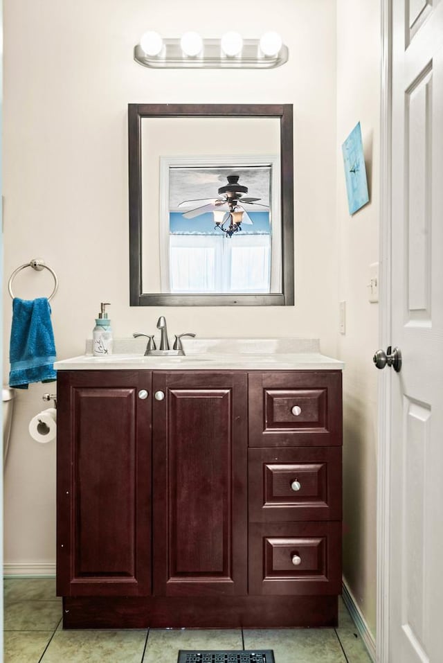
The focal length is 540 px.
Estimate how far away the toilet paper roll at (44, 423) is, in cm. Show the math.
Edges: (44, 409), (44, 444)
Physical size ≈ 12.6 cm
Size in the image = 444 − 409 = 35 px
Depth = focal length × physical size / size in the image = 540 × 12.6 / 35 = 194.4 cm
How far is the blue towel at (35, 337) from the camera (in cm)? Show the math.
Edges: (28, 299), (26, 388)
Physical size ≈ 34.3 cm
Size in the image = √((28 − 26)² + (388 − 299)²) = 89 px
Depth = focal length × physical size / size in the image = 540 × 34.3 / 89 = 208.1 cm
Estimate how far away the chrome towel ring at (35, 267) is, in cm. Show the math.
Edges: (7, 282), (58, 282)
Physical size ≈ 21.0 cm
Size in the image = 58 − 7 = 51 px
Depth = focal length × physical size / size in the image = 540 × 21.0 / 51 = 222.4 cm
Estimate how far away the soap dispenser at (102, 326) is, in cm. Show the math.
Edges: (102, 302), (102, 355)
Physical size ≈ 21.0 cm
Size in the image = 355 − 302 = 53 px
Depth = focal length × physical size / size in the image = 540 × 21.0 / 53 = 214.0 cm
